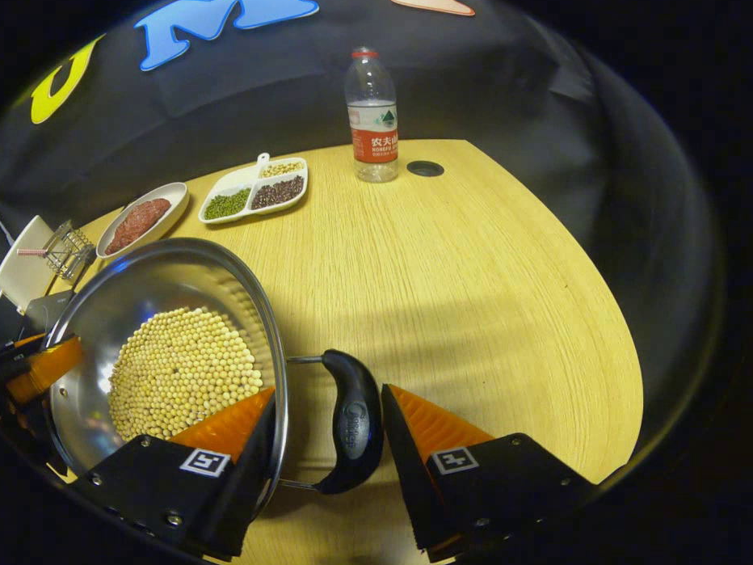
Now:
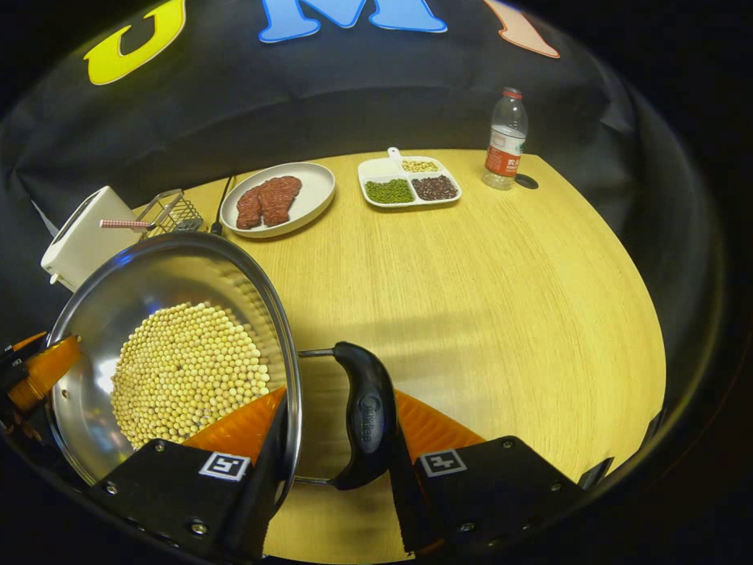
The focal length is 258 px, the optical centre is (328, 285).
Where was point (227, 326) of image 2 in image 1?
[223, 331]
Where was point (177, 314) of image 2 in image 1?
[175, 318]
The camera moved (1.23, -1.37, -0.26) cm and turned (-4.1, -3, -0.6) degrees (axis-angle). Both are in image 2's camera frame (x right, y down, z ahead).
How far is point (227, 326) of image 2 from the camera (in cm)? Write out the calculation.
Same point in image 1: (223, 331)
Lens distortion: too large to triangulate
Estimated depth ≈ 19.3 cm
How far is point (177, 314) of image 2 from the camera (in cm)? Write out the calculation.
Same point in image 1: (175, 318)
Lens distortion: too large to triangulate
Estimated depth ≈ 20.9 cm
